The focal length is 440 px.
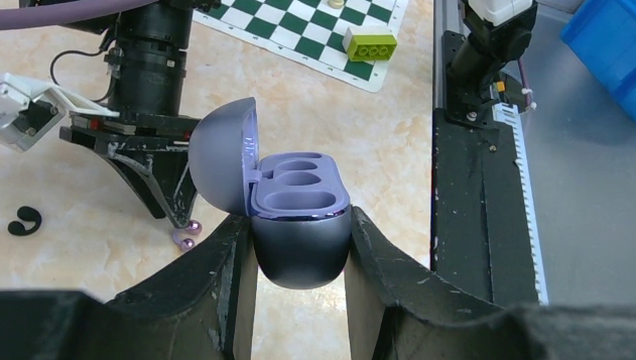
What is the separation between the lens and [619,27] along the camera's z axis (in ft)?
2.25

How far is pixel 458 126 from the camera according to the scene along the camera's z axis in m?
0.59

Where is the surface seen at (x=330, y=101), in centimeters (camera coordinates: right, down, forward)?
(1.5, -10.2, 56.1)

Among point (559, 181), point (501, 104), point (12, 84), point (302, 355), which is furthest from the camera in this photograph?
point (501, 104)

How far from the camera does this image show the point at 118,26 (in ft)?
1.05

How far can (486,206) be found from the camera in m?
0.53

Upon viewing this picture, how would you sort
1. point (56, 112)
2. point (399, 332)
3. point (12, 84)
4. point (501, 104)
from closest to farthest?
point (399, 332) < point (12, 84) < point (56, 112) < point (501, 104)

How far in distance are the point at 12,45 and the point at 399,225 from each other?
48.9cm

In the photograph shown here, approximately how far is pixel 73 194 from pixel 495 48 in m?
0.51

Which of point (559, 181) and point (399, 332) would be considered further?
point (559, 181)

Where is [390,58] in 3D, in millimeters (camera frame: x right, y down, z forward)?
(106, -178, 639)

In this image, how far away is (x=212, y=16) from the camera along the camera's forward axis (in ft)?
1.94

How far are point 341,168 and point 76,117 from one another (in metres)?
0.28

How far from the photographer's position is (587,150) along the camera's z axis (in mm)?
630

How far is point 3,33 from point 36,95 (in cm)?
31.0

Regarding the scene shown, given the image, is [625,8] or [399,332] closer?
[399,332]

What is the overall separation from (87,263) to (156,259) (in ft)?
0.19

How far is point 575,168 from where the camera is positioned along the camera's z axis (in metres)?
0.60

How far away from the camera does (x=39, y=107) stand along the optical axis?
268 millimetres

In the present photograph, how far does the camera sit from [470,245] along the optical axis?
49.2 cm

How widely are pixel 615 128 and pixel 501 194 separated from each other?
28.4 centimetres

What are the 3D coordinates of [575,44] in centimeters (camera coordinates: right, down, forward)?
(44.8, -23.6, 76.4)

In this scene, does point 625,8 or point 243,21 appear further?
point 625,8
